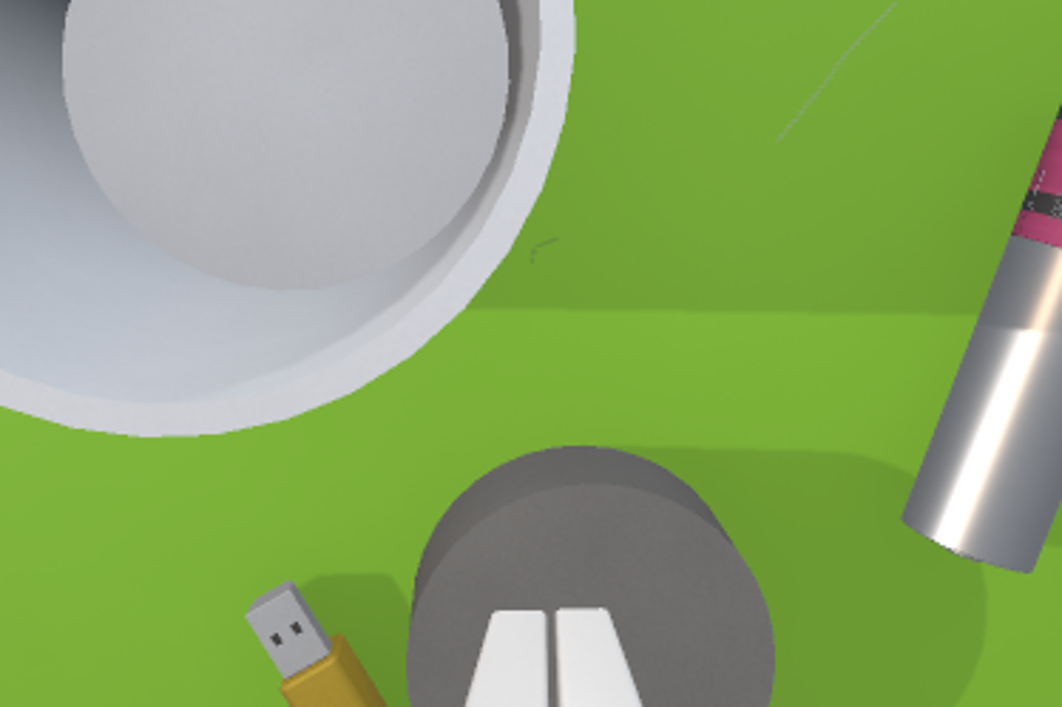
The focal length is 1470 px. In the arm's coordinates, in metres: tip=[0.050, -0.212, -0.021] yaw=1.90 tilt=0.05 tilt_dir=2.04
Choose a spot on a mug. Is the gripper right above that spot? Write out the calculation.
Mug: pixel (151, 83)
Where the gripper would land: (533, 560)
Error right in the image ≈ -0.054 m
Error up in the image ≈ 0.070 m
Image right, in the arm's axes = (cos(yaw), sin(yaw)) = (cos(1.90), sin(1.90)) = (-0.323, 0.946)
Image up, in the arm's axes = (-sin(yaw), cos(yaw)) = (-0.946, -0.323)
Move = error right × image right + error up × image up = -0.054 × (-0.323, 0.946) + 0.070 × (-0.946, -0.323) = (-0.049, -0.074) m
Target = tip + move = (0.050, -0.212) + (-0.049, -0.074) = (0.001, -0.286) m
Distance to move = √((-0.049)² + (-0.074)²) = 0.089 m
Lined up (within 0.02 m)? 0.089 ≥ 0.02, so no
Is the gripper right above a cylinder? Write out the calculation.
Cylinder: pixel (609, 557)
Where the gripper would land: (533, 560)
Error right in the image ≈ 0.011 m
Error up in the image ≈ 0.001 m
Image right, in the arm's axes = (cos(yaw), sin(yaw)) = (cos(1.90), sin(1.90)) = (-0.323, 0.946)
Image up, in the arm's axes = (-sin(yaw), cos(yaw)) = (-0.946, -0.323)
Move = error right × image right + error up × image up = 0.011 × (-0.323, 0.946) + 0.001 × (-0.946, -0.323) = (-0.004, 0.010) m
Target = tip + move = (0.050, -0.212) + (-0.004, 0.010) = (0.046, -0.202) m
Distance to move = √((-0.004)² + 0.010²) = 0.011 m
Lined up (within 0.02 m)? 0.011 < 0.02, so yes
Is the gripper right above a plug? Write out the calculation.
Plug: pixel (327, 688)
Where the gripper would land: (533, 560)
Error right in the image ≈ -0.031 m
Error up in the image ≈ -0.022 m
Image right, in the arm's axes = (cos(yaw), sin(yaw)) = (cos(1.90), sin(1.90)) = (-0.323, 0.946)
Image up, in the arm's axes = (-sin(yaw), cos(yaw)) = (-0.946, -0.323)
Move = error right × image right + error up × image up = -0.031 × (-0.323, 0.946) + (-0.022) × (-0.946, -0.323) = (0.031, -0.022) m
Target = tip + move = (0.050, -0.212) + (0.031, -0.022) = (0.081, -0.234) m
Distance to move = √(0.031² + (-0.022)²) = 0.038 m
Lined up (within 0.02 m)? 0.038 ≥ 0.02, so no
